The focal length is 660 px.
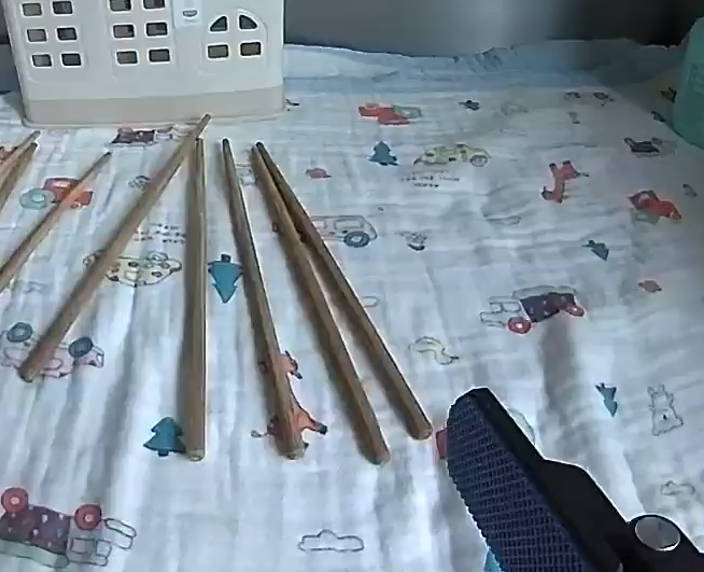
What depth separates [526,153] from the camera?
43.8cm

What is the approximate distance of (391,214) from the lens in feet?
1.233

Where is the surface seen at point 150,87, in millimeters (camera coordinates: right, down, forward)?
(-133, -134, 418)

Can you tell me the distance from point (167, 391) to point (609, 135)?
1.234 feet

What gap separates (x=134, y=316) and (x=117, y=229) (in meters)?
0.070

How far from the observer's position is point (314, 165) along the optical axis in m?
0.411

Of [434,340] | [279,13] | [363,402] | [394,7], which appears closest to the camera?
[363,402]

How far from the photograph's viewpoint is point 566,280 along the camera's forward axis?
0.343m

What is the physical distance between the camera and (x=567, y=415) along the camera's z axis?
27.1cm

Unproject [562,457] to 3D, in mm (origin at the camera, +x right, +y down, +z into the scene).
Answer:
(89, 70, 258)

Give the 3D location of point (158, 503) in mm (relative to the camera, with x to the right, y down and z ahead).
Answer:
(-66, 81, 226)

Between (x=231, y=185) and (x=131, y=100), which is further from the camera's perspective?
(x=131, y=100)

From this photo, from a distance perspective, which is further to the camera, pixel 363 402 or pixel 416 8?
pixel 416 8

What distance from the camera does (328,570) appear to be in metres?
0.215

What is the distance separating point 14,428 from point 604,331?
0.892 feet

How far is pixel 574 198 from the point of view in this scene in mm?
402

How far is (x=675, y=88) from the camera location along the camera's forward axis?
550 mm

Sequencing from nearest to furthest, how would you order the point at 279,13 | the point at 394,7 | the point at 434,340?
the point at 434,340
the point at 279,13
the point at 394,7

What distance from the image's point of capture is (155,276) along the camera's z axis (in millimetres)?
316

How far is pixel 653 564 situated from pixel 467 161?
14.52 inches

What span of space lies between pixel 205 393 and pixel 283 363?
0.035 metres

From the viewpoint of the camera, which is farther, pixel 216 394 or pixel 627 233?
pixel 627 233

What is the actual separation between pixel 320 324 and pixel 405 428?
0.222ft
